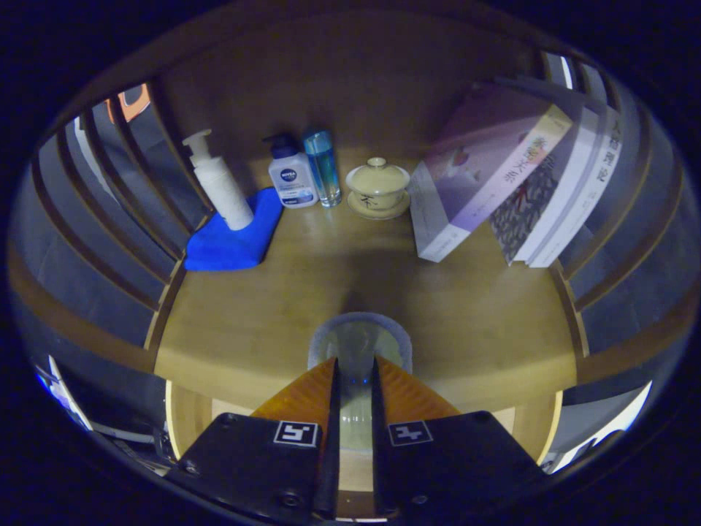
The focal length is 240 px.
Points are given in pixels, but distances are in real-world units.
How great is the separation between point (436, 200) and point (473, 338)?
6.88 inches

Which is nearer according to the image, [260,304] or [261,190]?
[260,304]

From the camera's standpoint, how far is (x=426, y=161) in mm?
283

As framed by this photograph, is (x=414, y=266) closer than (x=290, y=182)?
Yes

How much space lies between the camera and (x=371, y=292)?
0.815 feet

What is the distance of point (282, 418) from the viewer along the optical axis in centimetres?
6.8

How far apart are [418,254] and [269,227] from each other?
0.677 feet

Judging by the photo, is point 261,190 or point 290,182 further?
point 261,190

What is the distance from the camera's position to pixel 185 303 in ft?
0.860

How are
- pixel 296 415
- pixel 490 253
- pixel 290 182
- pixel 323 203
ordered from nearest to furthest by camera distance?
pixel 296 415
pixel 490 253
pixel 290 182
pixel 323 203

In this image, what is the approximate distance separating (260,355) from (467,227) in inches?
10.17

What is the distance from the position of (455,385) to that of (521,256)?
0.189 metres

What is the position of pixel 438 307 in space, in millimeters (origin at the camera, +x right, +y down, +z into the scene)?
(91, 52, 227)

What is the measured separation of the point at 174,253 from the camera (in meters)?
0.278

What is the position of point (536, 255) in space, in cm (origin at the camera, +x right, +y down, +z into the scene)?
(22.8, -1.2, 22.2)

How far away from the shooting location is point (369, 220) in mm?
318

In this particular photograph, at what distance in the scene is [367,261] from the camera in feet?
0.905

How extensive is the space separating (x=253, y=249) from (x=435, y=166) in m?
0.261

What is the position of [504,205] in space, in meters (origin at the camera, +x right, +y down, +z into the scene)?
(0.198, -0.086, 0.246)

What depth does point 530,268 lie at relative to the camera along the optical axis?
0.780 ft

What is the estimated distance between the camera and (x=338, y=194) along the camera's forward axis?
1.098ft

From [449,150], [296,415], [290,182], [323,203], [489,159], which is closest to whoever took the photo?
[296,415]

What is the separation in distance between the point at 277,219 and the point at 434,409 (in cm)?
33.1
